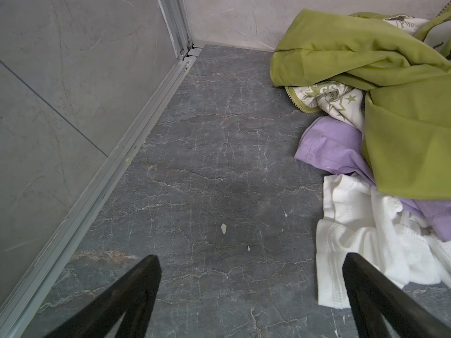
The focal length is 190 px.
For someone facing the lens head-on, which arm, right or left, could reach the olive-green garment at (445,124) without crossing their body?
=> left
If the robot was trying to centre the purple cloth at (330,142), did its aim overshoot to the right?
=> no
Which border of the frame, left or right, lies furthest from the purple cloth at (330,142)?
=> left
